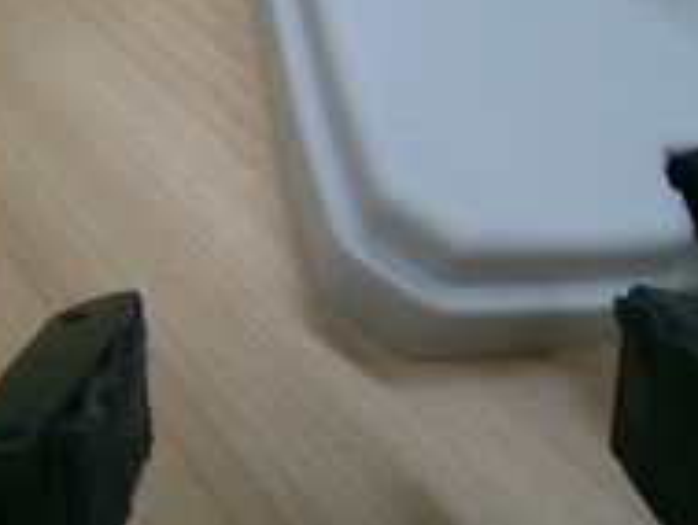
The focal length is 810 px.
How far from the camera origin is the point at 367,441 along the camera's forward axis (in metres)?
0.134

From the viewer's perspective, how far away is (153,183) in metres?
0.150

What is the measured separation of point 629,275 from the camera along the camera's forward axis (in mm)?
133

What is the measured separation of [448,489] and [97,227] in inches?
3.02

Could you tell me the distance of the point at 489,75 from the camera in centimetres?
13.8

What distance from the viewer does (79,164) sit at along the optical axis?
0.149 m

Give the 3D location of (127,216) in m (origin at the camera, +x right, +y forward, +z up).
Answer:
(-0.041, 0.146, 0.008)

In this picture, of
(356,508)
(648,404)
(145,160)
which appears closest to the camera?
(648,404)

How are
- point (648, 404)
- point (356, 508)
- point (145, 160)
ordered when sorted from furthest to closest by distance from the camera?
point (145, 160), point (356, 508), point (648, 404)

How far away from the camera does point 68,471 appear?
0.226 ft

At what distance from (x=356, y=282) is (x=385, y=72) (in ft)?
0.115

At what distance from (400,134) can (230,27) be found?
0.061m

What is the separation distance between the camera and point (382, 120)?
130 mm

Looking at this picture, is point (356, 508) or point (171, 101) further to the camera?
point (171, 101)

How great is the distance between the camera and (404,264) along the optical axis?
5.05 inches

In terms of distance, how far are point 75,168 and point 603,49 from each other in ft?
0.322

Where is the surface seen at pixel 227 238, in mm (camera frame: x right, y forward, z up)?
(-23, 147, 4)

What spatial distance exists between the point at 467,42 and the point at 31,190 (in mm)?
82

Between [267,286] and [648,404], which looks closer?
[648,404]

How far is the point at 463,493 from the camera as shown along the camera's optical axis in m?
0.133

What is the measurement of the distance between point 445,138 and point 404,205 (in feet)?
0.046

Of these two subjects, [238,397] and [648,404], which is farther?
[238,397]

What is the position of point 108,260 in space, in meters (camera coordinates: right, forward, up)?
(-0.043, 0.141, 0.000)
